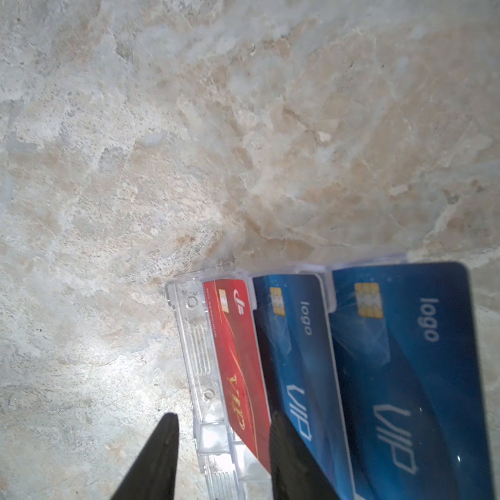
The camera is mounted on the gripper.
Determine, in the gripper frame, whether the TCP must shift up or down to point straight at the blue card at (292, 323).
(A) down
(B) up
(B)
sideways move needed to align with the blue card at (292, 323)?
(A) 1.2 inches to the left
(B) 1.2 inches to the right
(B)
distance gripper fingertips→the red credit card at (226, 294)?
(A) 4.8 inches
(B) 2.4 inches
(B)
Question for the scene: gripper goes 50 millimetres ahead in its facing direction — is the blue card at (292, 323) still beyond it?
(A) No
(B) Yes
(A)
